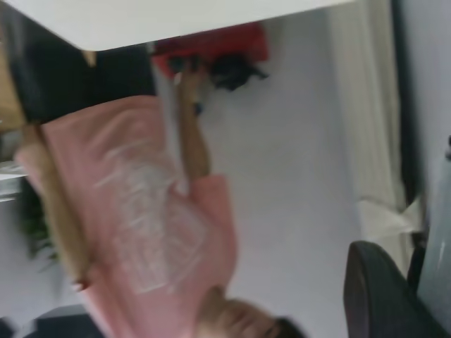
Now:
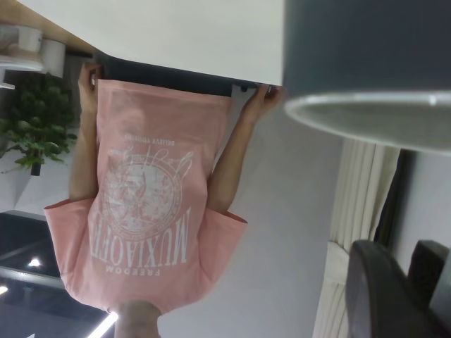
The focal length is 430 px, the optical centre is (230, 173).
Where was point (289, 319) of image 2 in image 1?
hidden
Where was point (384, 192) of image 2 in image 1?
[394, 122]
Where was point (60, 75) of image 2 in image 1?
hidden
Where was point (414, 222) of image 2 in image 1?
[432, 135]
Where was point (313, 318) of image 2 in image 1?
hidden
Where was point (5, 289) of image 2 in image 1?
out of view
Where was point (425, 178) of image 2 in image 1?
[425, 87]
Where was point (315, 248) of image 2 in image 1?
[352, 214]
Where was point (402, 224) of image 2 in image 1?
[422, 145]
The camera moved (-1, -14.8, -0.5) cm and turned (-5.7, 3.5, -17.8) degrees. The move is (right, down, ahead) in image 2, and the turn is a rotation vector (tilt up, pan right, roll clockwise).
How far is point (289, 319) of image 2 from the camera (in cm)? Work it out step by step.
Same point in image 1: hidden, so can't triangulate
Estimated depth ≈ 140.2 cm
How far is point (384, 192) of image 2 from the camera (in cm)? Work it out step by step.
Same point in image 1: (394, 122)
Lens distortion: small
With the camera's turn undone = (394, 122) rotated by (5.7, -3.5, 17.8) degrees = (381, 129)
Shift in y = 129 - 192 = -63 px
Pixels from centre = 129 - 173 = -44 px
Depth = (focal length * move down - pixels from centre * move ahead) / shift = (430 * (-14.8) - (-44) * (-0.5)) / (-63) = (-6364 - 22) / (-63) = -6386 / (-63) = 101.4 cm
